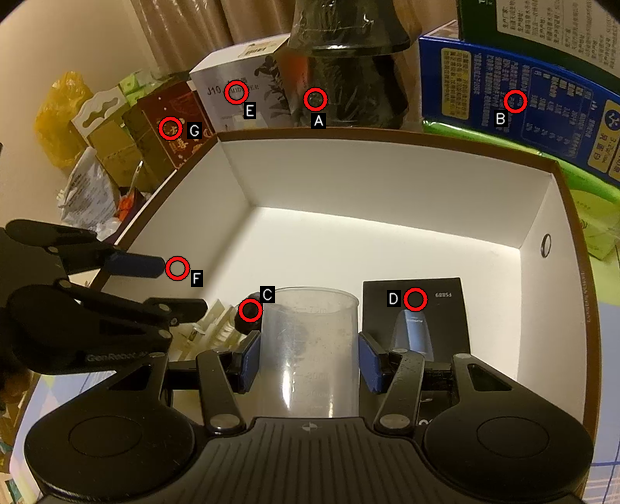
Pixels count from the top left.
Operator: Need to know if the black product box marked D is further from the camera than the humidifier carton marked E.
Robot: no
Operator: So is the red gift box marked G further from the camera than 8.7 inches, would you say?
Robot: yes
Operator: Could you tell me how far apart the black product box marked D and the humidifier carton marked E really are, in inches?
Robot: 12.4
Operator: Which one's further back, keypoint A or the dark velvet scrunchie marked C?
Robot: keypoint A
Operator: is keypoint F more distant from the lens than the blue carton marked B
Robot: yes
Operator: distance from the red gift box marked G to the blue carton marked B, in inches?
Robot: 18.1
